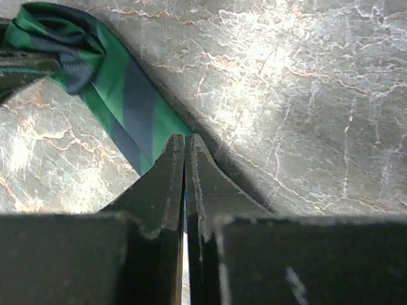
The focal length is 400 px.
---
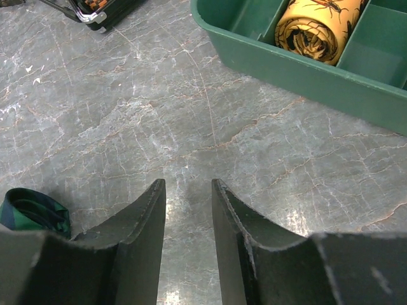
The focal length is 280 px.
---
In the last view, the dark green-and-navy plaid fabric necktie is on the left.
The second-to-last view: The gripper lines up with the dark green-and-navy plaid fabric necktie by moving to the left.
